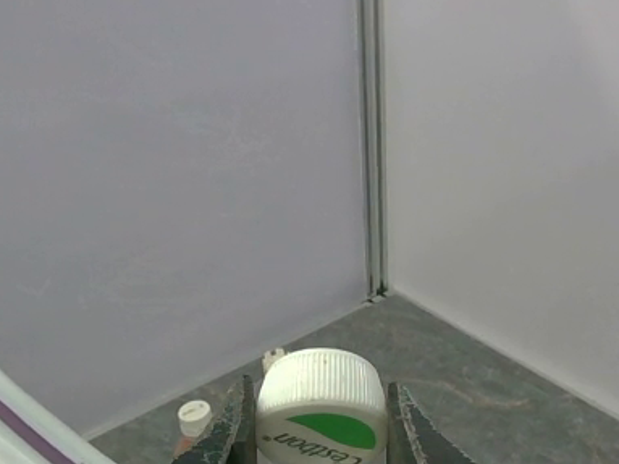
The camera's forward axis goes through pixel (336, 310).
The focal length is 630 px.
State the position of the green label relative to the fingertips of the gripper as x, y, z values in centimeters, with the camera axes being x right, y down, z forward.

(0.4, 0.5, -1.6)

